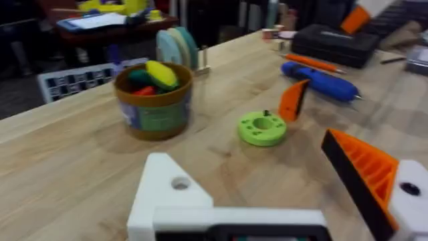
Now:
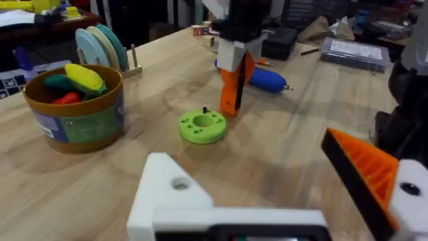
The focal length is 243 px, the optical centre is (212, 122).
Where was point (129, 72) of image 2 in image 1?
[198, 71]
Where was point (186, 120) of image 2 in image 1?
[247, 121]
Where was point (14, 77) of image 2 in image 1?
[102, 70]
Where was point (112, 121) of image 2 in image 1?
[179, 115]
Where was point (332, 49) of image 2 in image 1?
[420, 58]
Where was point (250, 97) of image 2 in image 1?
[315, 104]
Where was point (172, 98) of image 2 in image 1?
[236, 98]
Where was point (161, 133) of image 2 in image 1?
[221, 131]
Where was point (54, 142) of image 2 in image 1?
[130, 128]
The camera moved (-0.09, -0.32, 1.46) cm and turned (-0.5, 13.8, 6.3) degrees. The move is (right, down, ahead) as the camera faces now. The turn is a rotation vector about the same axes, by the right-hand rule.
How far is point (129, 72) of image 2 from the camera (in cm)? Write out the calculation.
In image 1: (198, 71)
Lens distortion: small
With the camera's turn undone = (198, 71) rotated by (0.5, -13.8, -6.3) degrees = (131, 72)
Parallax in x = 131 - 129 = 2 px, too small to triangulate
Estimated depth ≈ 61.4 cm
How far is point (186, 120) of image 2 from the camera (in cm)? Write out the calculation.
In image 1: (247, 121)
Lens distortion: small
With the camera's turn undone = (247, 121) rotated by (0.5, -13.8, -6.3) degrees = (188, 118)
Parallax in x = 188 - 186 = 2 px, too small to triangulate
Estimated depth ≈ 45.2 cm
